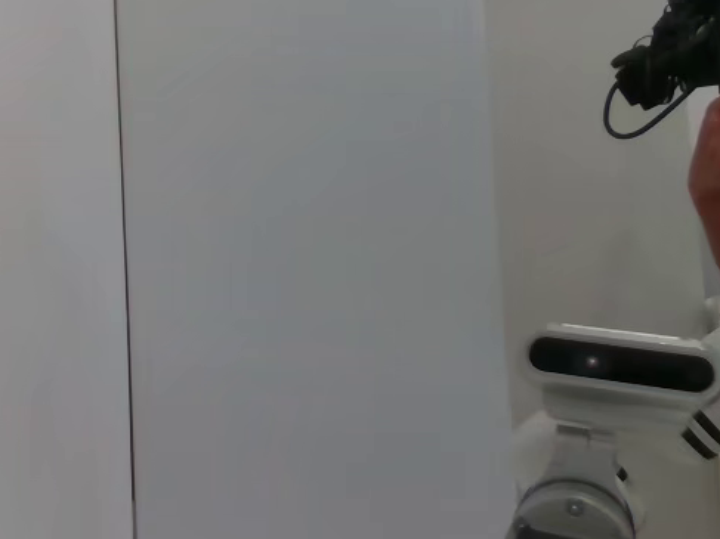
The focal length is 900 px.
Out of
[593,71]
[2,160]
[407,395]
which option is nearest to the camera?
[2,160]

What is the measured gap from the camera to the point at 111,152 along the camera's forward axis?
0.908 meters

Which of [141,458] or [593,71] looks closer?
[141,458]

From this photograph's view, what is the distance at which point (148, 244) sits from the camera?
3.006 ft

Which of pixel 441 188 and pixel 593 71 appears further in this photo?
pixel 593 71

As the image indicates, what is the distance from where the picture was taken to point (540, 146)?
64.21 inches

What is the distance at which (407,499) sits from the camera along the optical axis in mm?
864

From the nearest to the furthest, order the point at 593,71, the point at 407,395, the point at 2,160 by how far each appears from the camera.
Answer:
the point at 2,160 < the point at 407,395 < the point at 593,71

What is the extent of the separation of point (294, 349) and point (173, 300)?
0.441 ft

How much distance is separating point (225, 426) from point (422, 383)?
200 mm

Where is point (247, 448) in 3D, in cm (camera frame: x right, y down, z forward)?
(-11.1, 17.8, 88.6)

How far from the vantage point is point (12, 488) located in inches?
27.75

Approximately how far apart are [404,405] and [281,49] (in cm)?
37.9

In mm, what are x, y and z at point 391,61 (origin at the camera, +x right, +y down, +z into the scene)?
(31, -208, 908)

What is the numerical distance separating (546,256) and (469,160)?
754 mm

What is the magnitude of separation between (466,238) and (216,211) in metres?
0.253

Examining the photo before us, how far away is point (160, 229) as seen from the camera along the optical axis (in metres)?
0.916

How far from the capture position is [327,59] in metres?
0.914

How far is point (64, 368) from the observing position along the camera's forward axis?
0.792 metres

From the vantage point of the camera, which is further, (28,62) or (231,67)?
(231,67)

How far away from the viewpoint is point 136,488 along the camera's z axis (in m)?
0.894

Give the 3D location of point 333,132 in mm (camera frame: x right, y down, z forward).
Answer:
(-27, -138, 906)

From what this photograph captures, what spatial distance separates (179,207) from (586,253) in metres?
0.907
